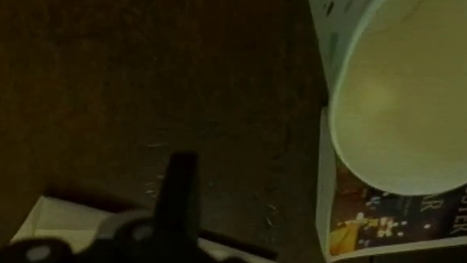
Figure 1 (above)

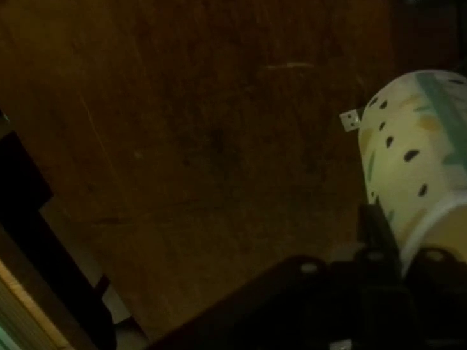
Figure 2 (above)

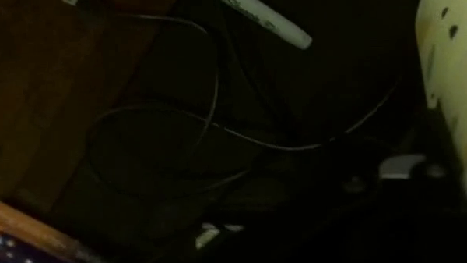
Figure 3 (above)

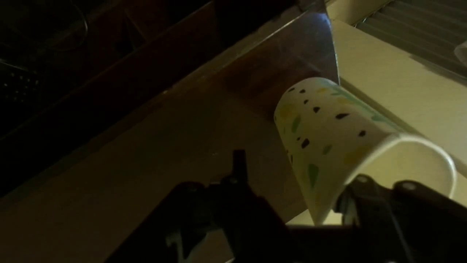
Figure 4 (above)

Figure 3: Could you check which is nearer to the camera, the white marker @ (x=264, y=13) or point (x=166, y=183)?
the white marker @ (x=264, y=13)
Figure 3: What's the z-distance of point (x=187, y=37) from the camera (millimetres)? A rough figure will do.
about 484 mm
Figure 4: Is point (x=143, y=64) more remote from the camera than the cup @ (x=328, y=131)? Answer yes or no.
yes
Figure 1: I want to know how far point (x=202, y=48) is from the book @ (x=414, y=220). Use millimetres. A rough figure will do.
about 168 mm
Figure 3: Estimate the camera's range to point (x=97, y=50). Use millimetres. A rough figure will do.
about 499 mm
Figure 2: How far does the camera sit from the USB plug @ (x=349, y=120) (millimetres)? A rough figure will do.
about 301 mm
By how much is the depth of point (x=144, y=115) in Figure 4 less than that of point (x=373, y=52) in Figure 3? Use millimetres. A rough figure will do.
289 mm
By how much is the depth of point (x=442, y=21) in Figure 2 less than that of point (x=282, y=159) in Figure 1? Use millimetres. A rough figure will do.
115 mm
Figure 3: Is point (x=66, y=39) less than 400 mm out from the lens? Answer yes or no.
no
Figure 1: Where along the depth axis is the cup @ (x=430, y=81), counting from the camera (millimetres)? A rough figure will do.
about 257 mm
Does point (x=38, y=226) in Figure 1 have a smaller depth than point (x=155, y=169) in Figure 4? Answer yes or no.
no
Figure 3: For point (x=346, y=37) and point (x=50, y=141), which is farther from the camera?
point (x=50, y=141)
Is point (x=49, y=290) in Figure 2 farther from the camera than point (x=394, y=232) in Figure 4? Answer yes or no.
yes
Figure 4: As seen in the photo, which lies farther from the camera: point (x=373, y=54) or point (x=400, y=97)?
point (x=373, y=54)
